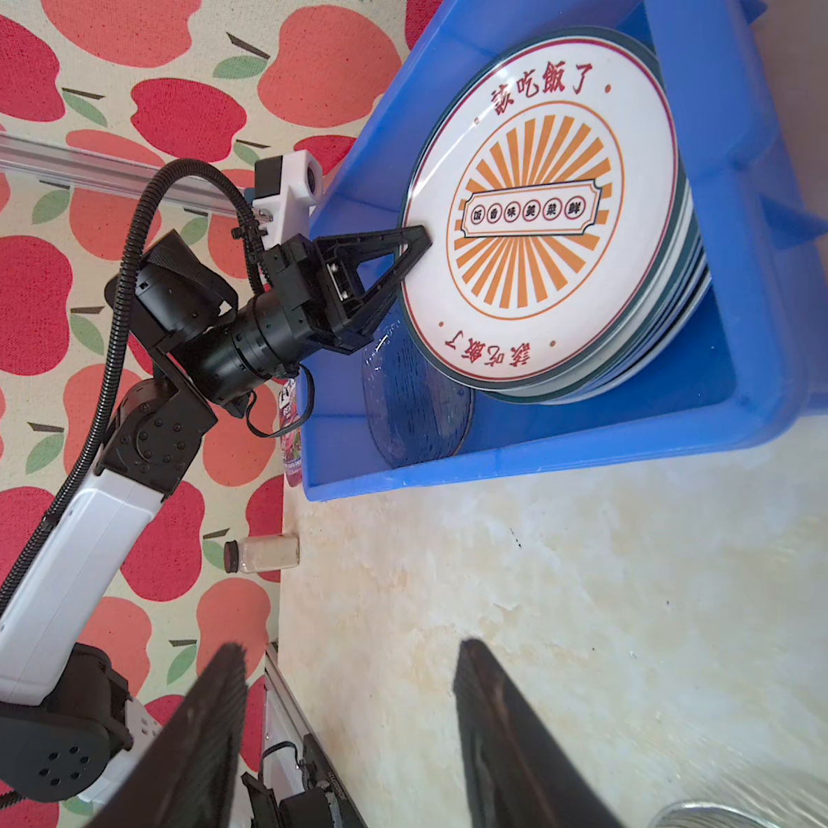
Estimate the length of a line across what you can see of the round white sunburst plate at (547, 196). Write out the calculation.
True span ~ 17.2 cm
Edge pixels: (503, 59), (574, 365)
Span in the image = sqrt((574 - 503)**2 + (365 - 59)**2) = 314 px
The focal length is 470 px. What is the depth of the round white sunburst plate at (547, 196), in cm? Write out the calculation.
Distance = focal length * true span / span in the image = 470 * 17.2 / 314 = 25.7 cm
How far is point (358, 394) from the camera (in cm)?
45.0
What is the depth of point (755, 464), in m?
0.207
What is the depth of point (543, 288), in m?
0.262
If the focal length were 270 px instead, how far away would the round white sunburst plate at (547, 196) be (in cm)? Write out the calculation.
Distance = focal length * true span / span in the image = 270 * 17.2 / 314 = 14.8 cm
